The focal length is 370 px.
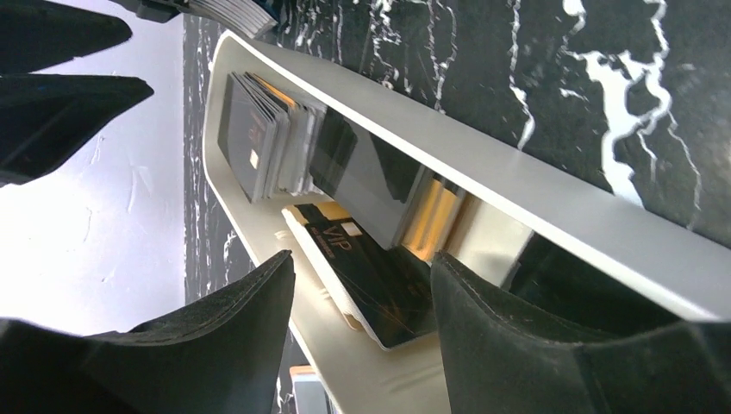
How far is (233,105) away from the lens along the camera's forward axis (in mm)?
253

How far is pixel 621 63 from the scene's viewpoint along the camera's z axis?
0.436ft

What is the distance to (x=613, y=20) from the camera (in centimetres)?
13.5

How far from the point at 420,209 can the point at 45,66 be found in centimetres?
22.1

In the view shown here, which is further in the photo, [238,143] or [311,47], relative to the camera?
[311,47]

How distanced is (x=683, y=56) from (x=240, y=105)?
0.726ft

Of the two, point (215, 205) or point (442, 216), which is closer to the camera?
point (442, 216)

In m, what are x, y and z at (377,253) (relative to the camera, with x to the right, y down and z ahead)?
(0.006, 0.023, 0.207)

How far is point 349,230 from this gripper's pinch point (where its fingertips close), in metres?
0.066

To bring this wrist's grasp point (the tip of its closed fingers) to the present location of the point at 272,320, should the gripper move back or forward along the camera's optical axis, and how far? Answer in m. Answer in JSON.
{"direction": "back", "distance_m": 0.034}

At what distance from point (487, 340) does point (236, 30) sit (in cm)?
39.3

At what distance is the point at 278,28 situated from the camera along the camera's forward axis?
0.359 metres

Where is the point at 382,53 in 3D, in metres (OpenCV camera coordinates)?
(0.010, -0.100, 0.238)

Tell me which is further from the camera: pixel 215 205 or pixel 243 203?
pixel 215 205

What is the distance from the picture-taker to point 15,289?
1.826 feet

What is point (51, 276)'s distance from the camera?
582mm

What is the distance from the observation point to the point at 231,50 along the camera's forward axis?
0.249 meters

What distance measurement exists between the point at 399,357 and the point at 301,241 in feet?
0.268

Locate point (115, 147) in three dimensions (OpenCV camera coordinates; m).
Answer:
(-0.426, -0.108, 0.628)

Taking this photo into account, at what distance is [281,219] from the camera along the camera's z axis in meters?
0.229

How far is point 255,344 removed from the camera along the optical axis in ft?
0.318

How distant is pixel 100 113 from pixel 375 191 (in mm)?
155

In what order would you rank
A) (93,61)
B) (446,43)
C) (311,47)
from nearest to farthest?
(446,43) < (311,47) < (93,61)

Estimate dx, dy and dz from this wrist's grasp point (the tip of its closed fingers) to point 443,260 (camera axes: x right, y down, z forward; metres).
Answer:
(0.029, -0.002, -0.018)

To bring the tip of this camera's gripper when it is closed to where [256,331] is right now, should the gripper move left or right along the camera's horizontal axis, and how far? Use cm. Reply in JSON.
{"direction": "left", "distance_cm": 2.7}

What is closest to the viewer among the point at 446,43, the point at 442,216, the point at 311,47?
the point at 442,216

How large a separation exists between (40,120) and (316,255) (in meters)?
0.152
